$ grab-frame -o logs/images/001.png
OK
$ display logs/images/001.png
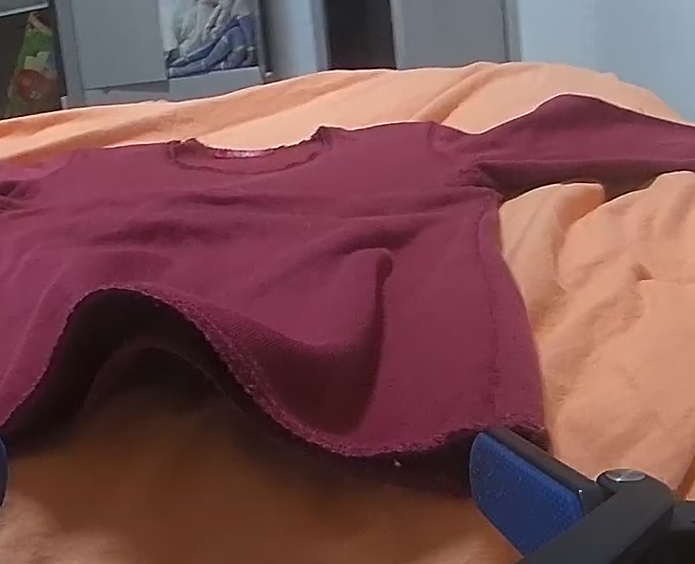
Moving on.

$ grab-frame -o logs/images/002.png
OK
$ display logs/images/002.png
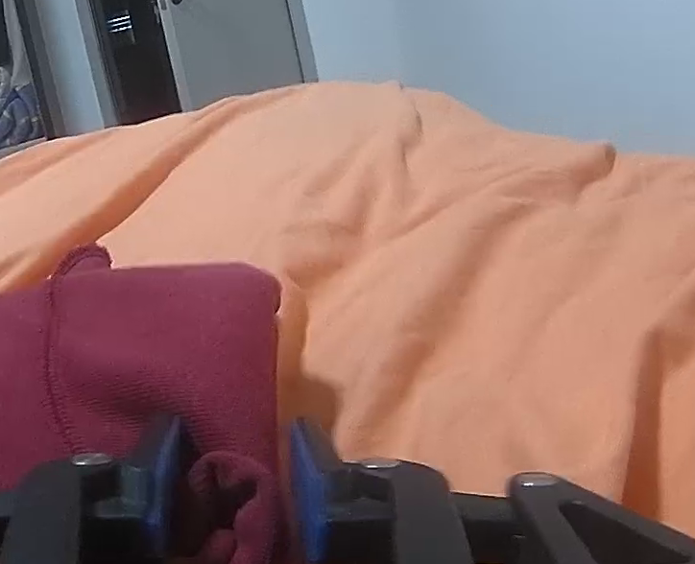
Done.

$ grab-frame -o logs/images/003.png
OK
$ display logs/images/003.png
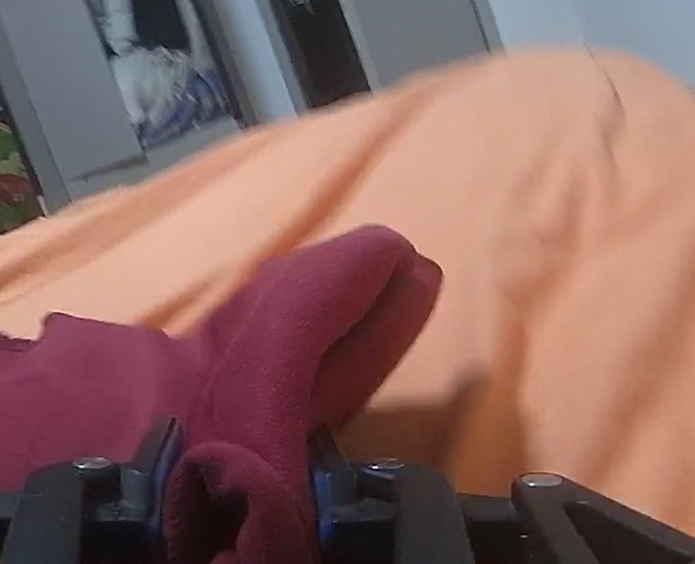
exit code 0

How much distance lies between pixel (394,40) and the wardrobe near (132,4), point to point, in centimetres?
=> 124.9cm
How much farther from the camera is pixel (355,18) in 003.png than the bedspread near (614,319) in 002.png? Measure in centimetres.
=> 204.5cm
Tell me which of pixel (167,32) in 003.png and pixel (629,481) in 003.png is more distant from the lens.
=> pixel (167,32) in 003.png
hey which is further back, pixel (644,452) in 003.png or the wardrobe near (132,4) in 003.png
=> the wardrobe near (132,4) in 003.png
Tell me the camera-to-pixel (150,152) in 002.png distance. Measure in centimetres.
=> 66.6cm
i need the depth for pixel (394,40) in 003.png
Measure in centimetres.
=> 242.0cm
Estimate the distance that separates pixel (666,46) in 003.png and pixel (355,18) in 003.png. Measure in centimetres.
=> 109.5cm
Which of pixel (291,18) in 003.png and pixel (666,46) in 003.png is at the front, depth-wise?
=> pixel (666,46) in 003.png
